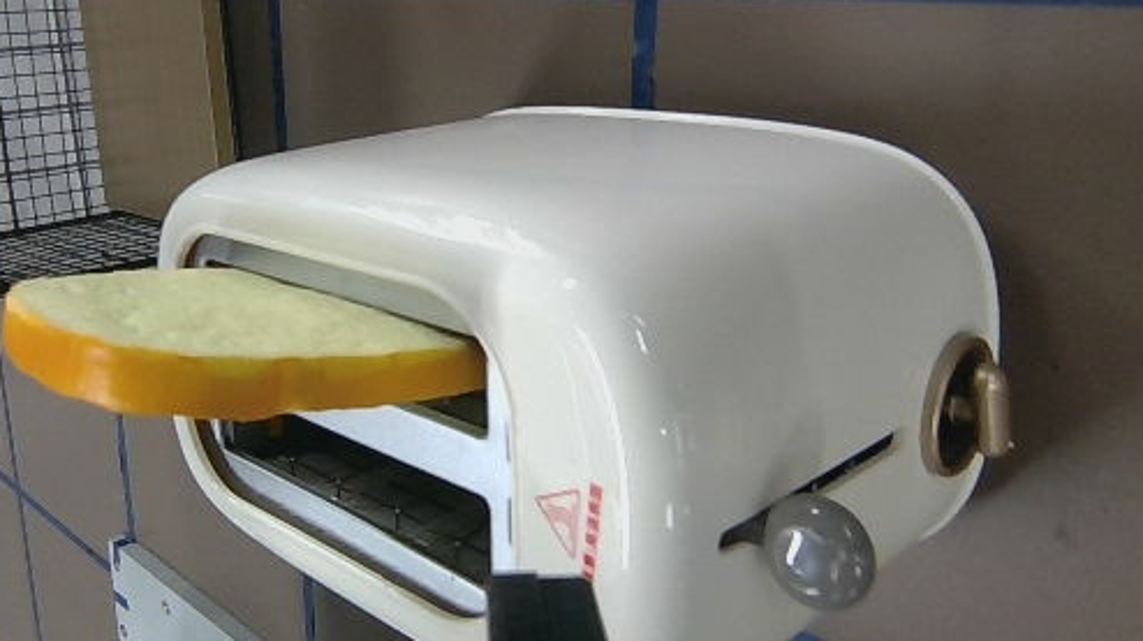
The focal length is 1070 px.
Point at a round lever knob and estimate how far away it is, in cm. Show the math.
Position in the image: (817, 544)
Opposite edges: (774, 573), (863, 529)
Span in pixels = √((863 − 774)² + (573 − 529)²) = 99 px
True span ≈ 2.1 cm
Distance = focal length × true span / span in pixels = 1070 × 2.1 / 99 = 22.7 cm
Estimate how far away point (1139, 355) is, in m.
0.297
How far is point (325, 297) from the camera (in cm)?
29.0
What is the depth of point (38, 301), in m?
0.260
